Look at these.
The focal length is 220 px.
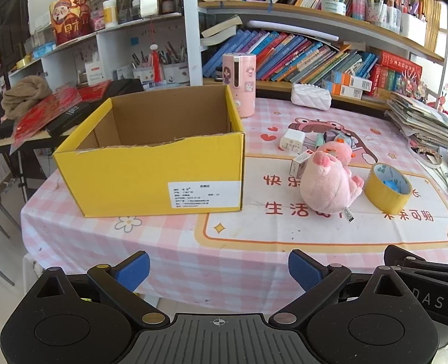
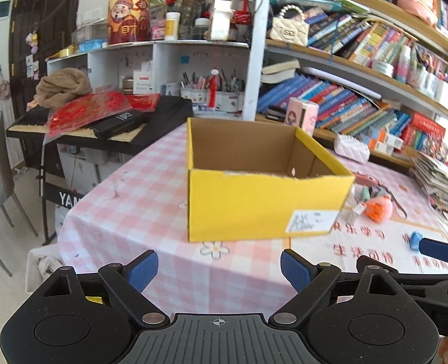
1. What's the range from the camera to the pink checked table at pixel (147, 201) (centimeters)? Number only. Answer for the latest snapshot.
37.6
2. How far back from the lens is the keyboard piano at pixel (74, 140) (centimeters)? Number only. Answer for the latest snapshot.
61.4
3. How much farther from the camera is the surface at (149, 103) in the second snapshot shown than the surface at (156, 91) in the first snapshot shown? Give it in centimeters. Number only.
33.7
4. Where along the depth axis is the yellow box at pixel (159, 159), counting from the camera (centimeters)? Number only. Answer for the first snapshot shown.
24.3
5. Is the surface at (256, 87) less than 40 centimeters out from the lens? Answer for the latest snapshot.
no
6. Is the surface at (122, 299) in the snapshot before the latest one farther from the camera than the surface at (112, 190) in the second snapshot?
no
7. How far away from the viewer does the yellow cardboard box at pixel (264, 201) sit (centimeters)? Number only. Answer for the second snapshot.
28.7
